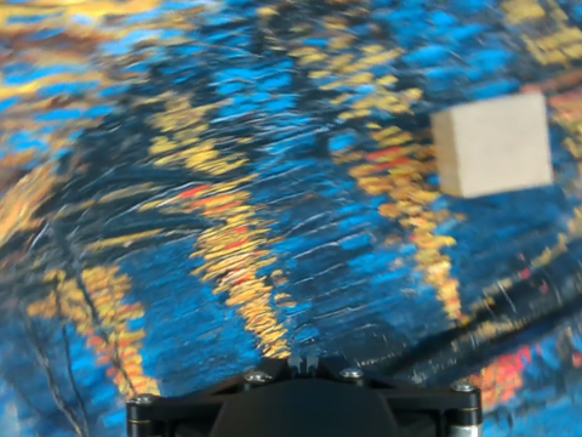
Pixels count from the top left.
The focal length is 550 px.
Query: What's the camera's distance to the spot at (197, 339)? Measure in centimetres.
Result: 43.0 cm
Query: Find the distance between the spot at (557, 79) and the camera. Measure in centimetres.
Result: 40.1 cm
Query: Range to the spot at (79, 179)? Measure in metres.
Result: 0.420 m
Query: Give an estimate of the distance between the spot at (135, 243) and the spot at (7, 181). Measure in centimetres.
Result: 10.4 cm
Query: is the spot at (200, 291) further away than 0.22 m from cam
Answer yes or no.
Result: yes
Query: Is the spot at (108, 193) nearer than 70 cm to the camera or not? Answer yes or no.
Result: yes
